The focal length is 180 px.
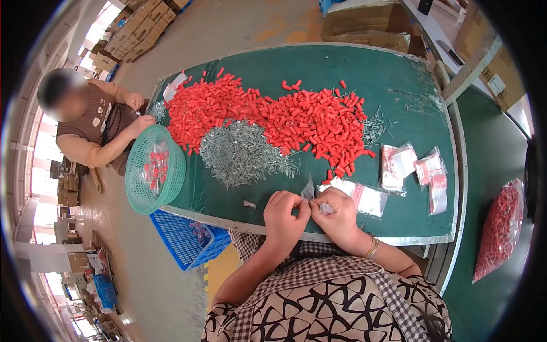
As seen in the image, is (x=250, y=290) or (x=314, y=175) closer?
(x=250, y=290)

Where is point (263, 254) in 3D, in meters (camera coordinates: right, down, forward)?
(-0.018, 0.142, 0.309)

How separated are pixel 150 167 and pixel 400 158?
733 millimetres

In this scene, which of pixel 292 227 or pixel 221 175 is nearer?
pixel 292 227

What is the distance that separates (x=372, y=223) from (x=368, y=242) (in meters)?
0.070

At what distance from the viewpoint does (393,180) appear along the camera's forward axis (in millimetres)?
320

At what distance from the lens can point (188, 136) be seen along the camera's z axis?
484 millimetres

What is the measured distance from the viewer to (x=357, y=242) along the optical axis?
0.283m

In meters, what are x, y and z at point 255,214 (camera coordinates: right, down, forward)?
(-0.043, 0.086, 0.418)

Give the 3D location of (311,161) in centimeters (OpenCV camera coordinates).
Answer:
(8.9, -4.0, 39.4)

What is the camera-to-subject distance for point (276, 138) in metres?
0.398

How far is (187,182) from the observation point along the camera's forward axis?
0.487 metres

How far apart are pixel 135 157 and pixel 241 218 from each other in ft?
1.468

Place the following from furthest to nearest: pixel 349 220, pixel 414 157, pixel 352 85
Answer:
pixel 352 85
pixel 414 157
pixel 349 220

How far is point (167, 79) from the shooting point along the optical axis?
608 millimetres

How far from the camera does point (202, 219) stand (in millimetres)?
453

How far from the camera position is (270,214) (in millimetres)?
299

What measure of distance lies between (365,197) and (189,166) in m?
0.488

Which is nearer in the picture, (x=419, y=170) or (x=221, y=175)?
(x=419, y=170)

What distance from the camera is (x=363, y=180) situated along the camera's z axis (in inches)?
13.95

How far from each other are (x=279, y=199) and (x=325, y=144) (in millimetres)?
166

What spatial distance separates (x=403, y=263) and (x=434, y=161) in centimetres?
25.4

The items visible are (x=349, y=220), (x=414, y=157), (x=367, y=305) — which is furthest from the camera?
(x=414, y=157)
